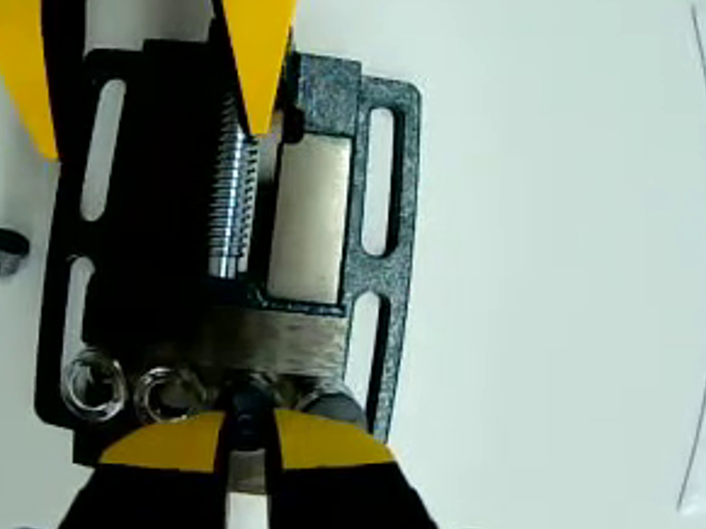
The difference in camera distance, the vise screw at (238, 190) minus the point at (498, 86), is -6 cm.
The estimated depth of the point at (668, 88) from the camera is 23 cm.
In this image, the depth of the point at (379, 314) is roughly 20 cm.
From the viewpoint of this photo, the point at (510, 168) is 21 cm away.
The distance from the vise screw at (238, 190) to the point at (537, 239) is 13 cm.
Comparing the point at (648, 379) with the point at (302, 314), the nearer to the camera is the point at (302, 314).
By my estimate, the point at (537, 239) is 21 cm from the camera.
